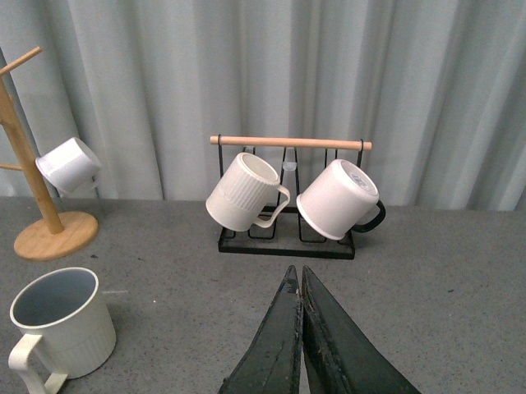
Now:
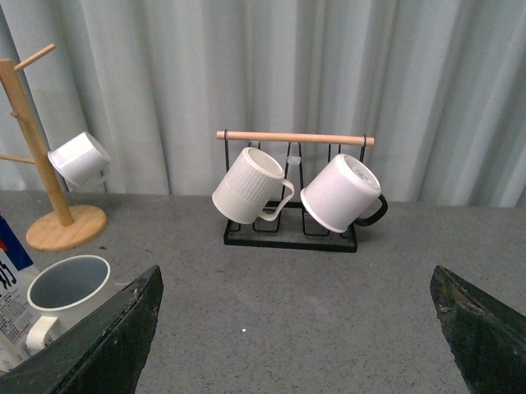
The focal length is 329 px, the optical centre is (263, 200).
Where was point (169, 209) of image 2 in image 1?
[163, 215]
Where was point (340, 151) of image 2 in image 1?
[337, 155]
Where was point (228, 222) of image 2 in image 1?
[223, 228]
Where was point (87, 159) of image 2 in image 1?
[76, 166]
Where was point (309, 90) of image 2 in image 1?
[305, 93]
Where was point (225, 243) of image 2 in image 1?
[220, 250]
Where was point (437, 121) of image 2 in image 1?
[435, 123]
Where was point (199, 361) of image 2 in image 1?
[192, 377]
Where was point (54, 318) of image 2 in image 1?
[38, 336]
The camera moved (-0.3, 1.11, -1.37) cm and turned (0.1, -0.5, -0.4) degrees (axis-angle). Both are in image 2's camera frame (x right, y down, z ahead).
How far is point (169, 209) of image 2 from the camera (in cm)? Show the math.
In image 1: (163, 215)
Lens distortion: small
Corrected for the turn = (163, 215) rotated by (-0.1, 0.5, 0.4) degrees = (166, 215)
Disparity in y = 215 - 209 = 6 px, too small to triangulate
Depth ≈ 65.7 cm
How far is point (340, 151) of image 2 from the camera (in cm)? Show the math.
In image 1: (337, 155)
Lens distortion: small
Corrected for the turn = (337, 155) rotated by (-0.1, 0.5, 0.4) degrees = (340, 156)
Disparity in y = 156 - 151 = 5 px, too small to triangulate
Depth ≈ 56.1 cm
